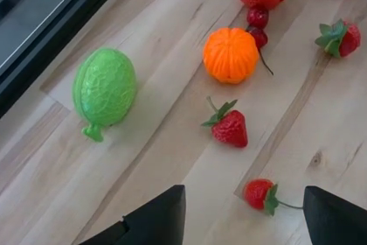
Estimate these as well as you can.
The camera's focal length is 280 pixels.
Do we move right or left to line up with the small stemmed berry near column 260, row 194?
right
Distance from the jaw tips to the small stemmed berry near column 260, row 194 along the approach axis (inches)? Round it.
approx. 4 in
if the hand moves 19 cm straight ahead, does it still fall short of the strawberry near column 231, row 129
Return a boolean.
false
